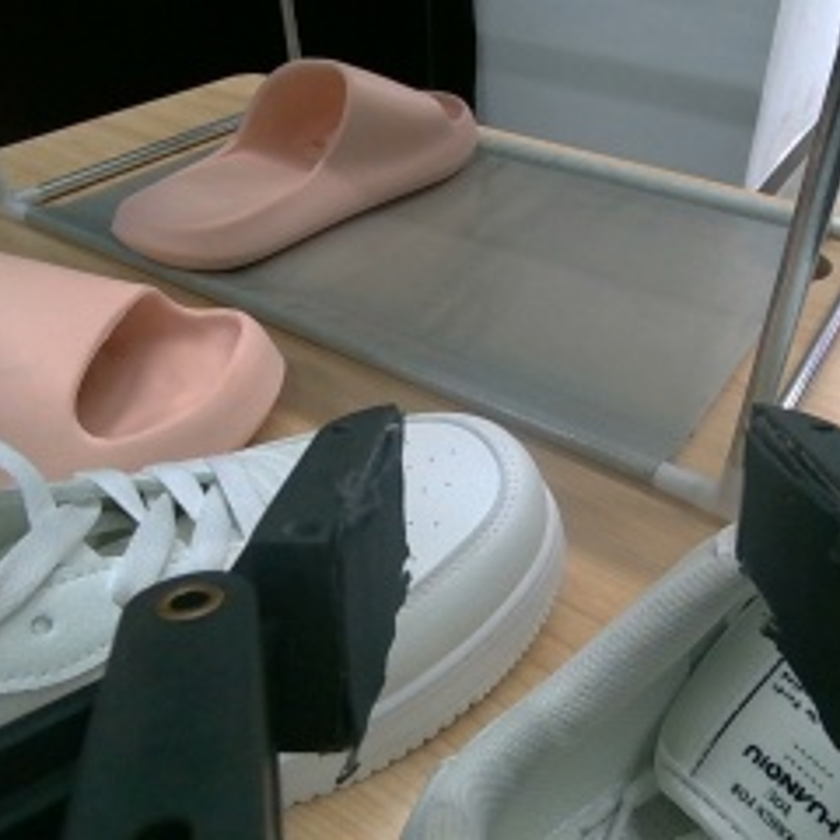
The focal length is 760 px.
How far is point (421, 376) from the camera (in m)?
0.342
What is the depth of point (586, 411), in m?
0.329
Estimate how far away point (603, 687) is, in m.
0.145
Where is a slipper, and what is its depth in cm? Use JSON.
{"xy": [348, 138], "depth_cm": 44.0}
